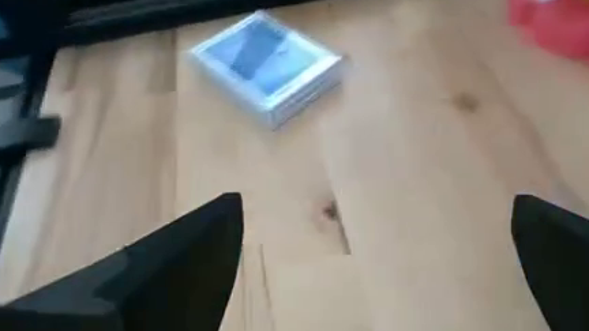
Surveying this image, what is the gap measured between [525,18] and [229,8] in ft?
0.759

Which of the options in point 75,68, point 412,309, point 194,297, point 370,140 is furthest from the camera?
point 75,68

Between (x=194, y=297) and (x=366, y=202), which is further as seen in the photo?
(x=366, y=202)

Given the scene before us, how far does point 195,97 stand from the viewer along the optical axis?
312mm

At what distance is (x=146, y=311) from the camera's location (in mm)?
63

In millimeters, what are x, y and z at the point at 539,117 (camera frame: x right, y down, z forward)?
(153, -30, 258)

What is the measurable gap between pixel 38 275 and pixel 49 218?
3.5 centimetres

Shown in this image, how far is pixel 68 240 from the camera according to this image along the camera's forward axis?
0.837 feet

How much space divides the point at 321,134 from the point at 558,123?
147 millimetres

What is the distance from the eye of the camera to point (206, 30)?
36.1 centimetres

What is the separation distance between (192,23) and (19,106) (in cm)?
13.9

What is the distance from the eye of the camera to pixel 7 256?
255 mm

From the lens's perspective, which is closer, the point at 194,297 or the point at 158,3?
the point at 194,297

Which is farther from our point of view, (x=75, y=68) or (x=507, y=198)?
(x=75, y=68)

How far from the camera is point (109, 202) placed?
0.877 feet

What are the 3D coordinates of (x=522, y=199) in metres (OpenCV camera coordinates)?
(0.053, 0.008, 0.097)

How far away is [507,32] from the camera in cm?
31.1

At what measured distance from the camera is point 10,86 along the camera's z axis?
0.343m

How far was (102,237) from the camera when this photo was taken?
25.3 centimetres

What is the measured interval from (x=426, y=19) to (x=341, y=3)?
2.88 inches

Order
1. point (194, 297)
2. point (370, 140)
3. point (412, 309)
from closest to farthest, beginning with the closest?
point (194, 297), point (412, 309), point (370, 140)

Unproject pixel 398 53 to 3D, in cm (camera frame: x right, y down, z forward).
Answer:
(7.7, -8.2, 31.2)
